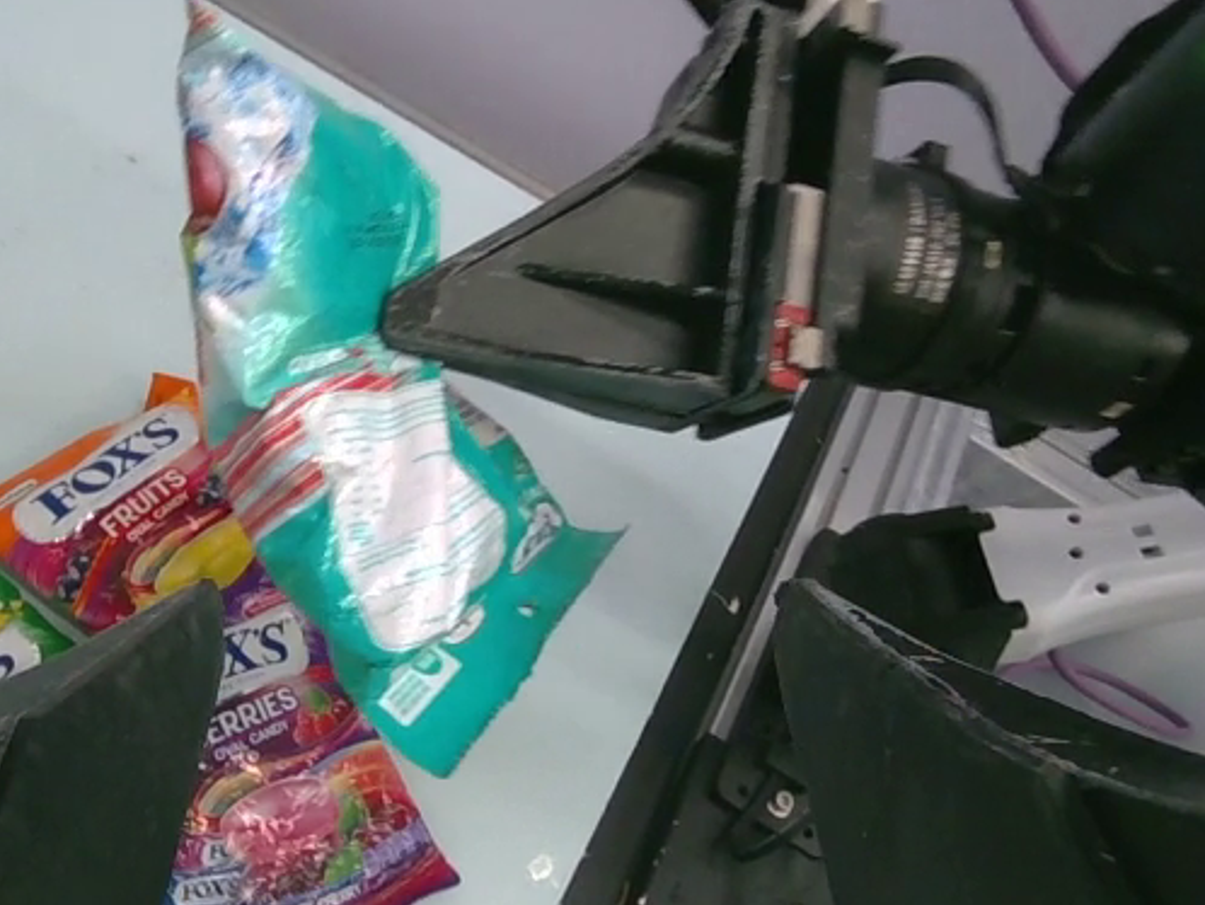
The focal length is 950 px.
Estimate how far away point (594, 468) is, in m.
0.59
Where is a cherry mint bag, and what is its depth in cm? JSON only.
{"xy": [398, 514], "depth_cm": 19.7}
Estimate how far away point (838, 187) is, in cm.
21.5
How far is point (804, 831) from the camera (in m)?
0.50
